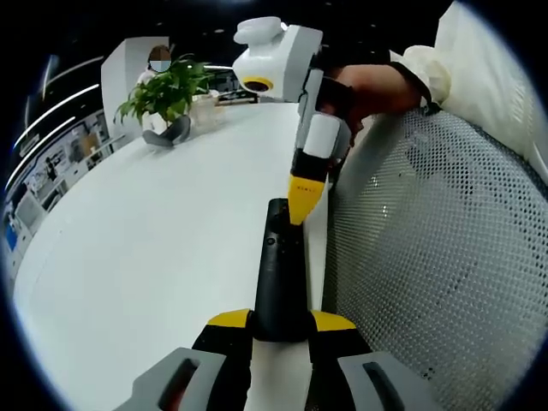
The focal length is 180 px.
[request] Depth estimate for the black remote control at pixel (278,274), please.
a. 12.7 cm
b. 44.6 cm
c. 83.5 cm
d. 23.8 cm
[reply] a
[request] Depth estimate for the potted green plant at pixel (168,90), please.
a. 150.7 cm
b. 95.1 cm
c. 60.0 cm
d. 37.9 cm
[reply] d
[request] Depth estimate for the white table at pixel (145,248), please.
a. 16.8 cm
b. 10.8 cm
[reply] a
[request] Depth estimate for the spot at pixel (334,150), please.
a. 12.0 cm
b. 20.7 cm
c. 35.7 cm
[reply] a
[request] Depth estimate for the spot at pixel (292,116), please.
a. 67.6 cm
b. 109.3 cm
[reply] a
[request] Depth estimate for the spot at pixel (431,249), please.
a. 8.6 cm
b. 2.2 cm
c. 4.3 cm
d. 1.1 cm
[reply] a
